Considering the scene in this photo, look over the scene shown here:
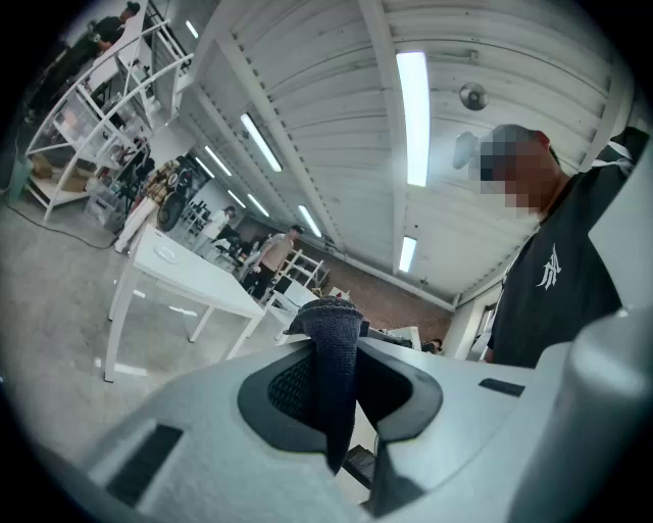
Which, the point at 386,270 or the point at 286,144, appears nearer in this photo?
the point at 286,144

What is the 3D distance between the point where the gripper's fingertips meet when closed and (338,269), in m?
5.442

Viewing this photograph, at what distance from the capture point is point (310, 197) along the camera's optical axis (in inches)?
143.81

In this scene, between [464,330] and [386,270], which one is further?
[386,270]

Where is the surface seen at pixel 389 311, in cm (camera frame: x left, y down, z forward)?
(-176.5, 148.9, 436.5)

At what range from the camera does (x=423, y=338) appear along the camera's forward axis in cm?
369.4

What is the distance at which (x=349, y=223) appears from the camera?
4.120 metres

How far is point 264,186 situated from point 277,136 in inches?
108.35

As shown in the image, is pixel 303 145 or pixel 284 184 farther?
pixel 284 184

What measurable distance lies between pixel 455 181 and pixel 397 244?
180.3 centimetres

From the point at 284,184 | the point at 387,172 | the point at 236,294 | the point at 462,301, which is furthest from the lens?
the point at 284,184

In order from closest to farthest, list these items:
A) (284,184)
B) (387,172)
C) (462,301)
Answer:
1. (387,172)
2. (462,301)
3. (284,184)

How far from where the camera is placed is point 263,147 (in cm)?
242.2

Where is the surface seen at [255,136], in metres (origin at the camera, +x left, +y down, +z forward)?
(1.381, -2.310, 2.211)

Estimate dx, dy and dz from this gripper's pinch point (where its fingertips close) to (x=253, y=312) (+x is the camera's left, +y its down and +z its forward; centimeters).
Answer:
(53.1, 28.9, 84.7)

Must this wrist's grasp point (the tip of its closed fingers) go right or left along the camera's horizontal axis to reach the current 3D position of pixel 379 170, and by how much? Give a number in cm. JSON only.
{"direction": "right", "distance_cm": 74.5}

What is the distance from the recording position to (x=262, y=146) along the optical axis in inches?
94.52

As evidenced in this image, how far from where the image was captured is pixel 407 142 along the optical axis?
1.204 meters

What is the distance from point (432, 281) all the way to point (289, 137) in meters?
4.962

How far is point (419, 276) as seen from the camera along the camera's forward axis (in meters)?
4.161

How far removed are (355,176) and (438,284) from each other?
12.038 feet

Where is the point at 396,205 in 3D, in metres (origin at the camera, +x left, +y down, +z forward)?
(-1.062, -0.903, 2.303)

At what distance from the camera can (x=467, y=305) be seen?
9.994 feet

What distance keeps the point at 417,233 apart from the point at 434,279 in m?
1.851

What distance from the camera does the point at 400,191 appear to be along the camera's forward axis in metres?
2.032

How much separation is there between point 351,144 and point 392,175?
773 millimetres

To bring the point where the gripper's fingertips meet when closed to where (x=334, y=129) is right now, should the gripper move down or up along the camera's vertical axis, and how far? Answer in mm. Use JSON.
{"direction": "up", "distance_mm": 2027}
